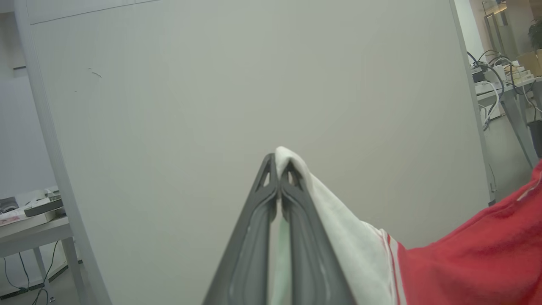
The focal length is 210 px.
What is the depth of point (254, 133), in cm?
53.8
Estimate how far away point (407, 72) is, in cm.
61.3
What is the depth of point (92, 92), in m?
0.479
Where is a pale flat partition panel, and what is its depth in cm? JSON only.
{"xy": [254, 84], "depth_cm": 54.0}
